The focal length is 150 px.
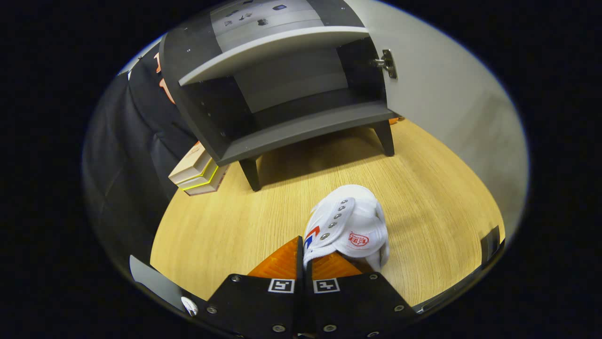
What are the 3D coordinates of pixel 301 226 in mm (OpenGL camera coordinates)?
(-6, -91, -230)

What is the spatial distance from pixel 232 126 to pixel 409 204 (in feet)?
1.27

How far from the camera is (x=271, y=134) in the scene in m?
0.26

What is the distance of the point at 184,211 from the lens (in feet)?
1.16

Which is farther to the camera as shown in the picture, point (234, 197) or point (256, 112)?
point (256, 112)

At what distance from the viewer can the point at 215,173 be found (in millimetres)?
383

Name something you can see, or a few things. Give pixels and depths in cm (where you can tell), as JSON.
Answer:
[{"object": "white shoe", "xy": [350, 226]}, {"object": "wooden floor", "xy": [225, 226], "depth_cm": 27.2}]

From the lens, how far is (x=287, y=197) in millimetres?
282

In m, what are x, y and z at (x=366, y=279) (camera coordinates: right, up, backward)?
(0.035, -0.067, -0.063)

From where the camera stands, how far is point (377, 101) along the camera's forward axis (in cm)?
24.9

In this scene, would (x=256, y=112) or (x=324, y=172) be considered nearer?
(x=324, y=172)

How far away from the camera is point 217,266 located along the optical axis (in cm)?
20.3

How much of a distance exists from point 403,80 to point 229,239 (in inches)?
16.05

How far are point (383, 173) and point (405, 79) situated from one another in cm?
18.8

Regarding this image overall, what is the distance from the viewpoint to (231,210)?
29.9 cm

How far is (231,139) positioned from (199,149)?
7.90 inches

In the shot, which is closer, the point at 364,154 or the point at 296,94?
the point at 364,154

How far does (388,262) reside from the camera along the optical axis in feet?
0.48
